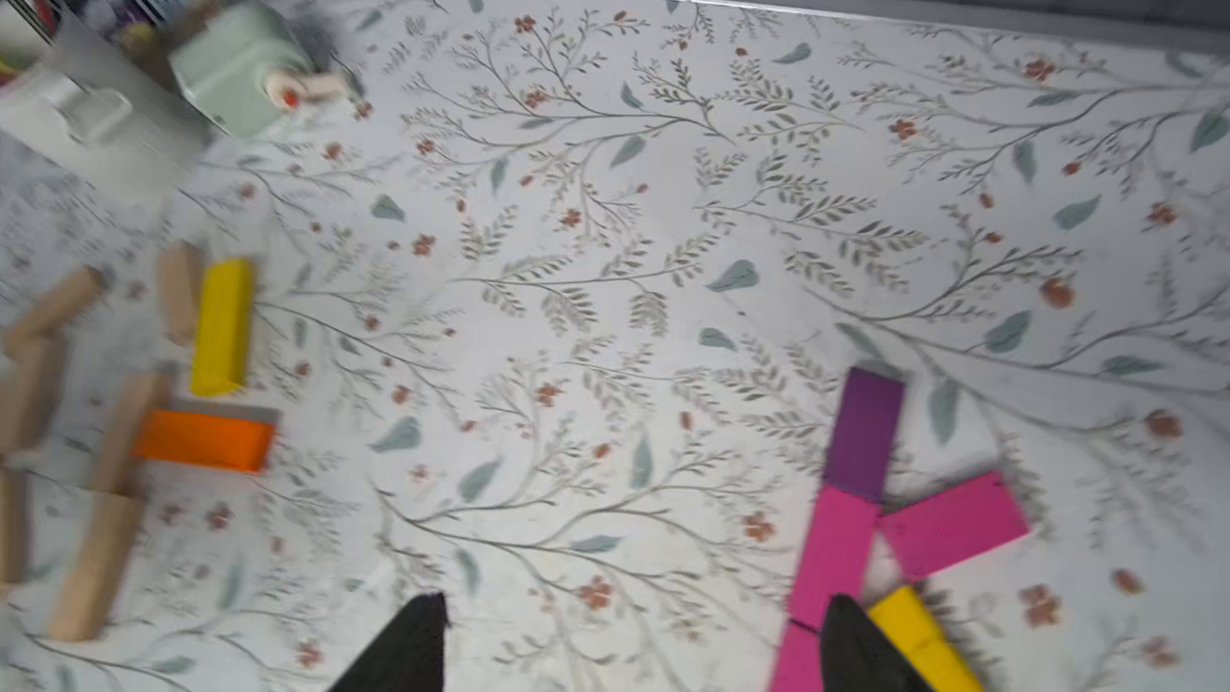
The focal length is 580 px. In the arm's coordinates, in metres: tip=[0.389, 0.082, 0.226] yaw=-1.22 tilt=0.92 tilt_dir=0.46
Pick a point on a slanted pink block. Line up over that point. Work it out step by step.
Slanted pink block: at (844, 516)
Where the gripper would land: (706, 612)
Gap right in the image ≈ 0.070 m
Gap up in the image ≈ 0.039 m
Image right, in the arm's axes = (cos(yaw), sin(yaw)) = (cos(-1.22), sin(-1.22)) = (0.344, -0.939)
Image up, in the arm's axes = (-sin(yaw), cos(yaw)) = (0.939, 0.344)
Move = gap right × image right + gap up × image up = 0.070 × (0.344, -0.939) + 0.039 × (0.939, 0.344) = (0.061, -0.052) m
Target = tip + move = (0.389, 0.082) + (0.061, -0.052) = (0.450, 0.030) m
Distance to move = √(0.061² + (-0.052)²) = 0.080 m
Lined up to begin with (within 0.02 m)? 0.080 ≥ 0.02, so no
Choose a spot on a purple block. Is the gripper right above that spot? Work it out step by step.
Purple block: at (872, 399)
Where the gripper would land: (706, 612)
Gap right in the image ≈ 0.092 m
Gap up in the image ≈ 0.093 m
Image right, in the arm's axes = (cos(yaw), sin(yaw)) = (cos(-1.22), sin(-1.22)) = (0.344, -0.939)
Image up, in the arm's axes = (-sin(yaw), cos(yaw)) = (0.939, 0.344)
Move = gap right × image right + gap up × image up = 0.092 × (0.344, -0.939) + 0.093 × (0.939, 0.344) = (0.119, -0.054) m
Target = tip + move = (0.389, 0.082) + (0.119, -0.054) = (0.508, 0.028) m
Distance to move = √(0.119² + (-0.054)²) = 0.131 m
Lined up (within 0.02 m)? 0.131 ≥ 0.02, so no
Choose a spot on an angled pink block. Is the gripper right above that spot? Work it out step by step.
Angled pink block: at (963, 519)
Where the gripper would land: (706, 612)
Gap right in the image ≈ 0.123 m
Gap up in the image ≈ 0.037 m
Image right, in the arm's axes = (cos(yaw), sin(yaw)) = (cos(-1.22), sin(-1.22)) = (0.344, -0.939)
Image up, in the arm's axes = (-sin(yaw), cos(yaw)) = (0.939, 0.344)
Move = gap right × image right + gap up × image up = 0.123 × (0.344, -0.939) + 0.037 × (0.939, 0.344) = (0.077, -0.103) m
Target = tip + move = (0.389, 0.082) + (0.077, -0.103) = (0.466, -0.021) m
Distance to move = √(0.077² + (-0.103)²) = 0.129 m
Lined up (within 0.02 m)? 0.129 ≥ 0.02, so no
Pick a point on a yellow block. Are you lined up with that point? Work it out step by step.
Yellow block: at (900, 616)
Where the gripper would land: (706, 612)
Gap right in the image ≈ 0.089 m
Gap up in the image ≈ -0.001 m
Image right, in the arm's axes = (cos(yaw), sin(yaw)) = (cos(-1.22), sin(-1.22)) = (0.344, -0.939)
Image up, in the arm's axes = (-sin(yaw), cos(yaw)) = (0.939, 0.344)
Move = gap right × image right + gap up × image up = 0.089 × (0.344, -0.939) + (-0.001) × (0.939, 0.344) = (0.030, -0.084) m
Target = tip + move = (0.389, 0.082) + (0.030, -0.084) = (0.419, -0.002) m
Distance to move = √(0.030² + (-0.084)²) = 0.089 m
Lined up (within 0.02 m)? 0.089 ≥ 0.02, so no
